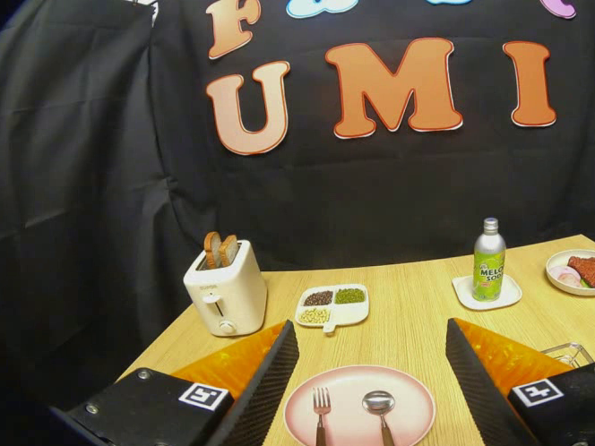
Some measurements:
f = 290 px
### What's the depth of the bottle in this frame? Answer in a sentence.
The estimated depth of the bottle from the camera is 430 mm.

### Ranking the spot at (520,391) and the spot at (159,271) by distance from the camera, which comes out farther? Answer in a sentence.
Depth comparison of the spot at (520,391) and the spot at (159,271): the farther is the spot at (159,271).

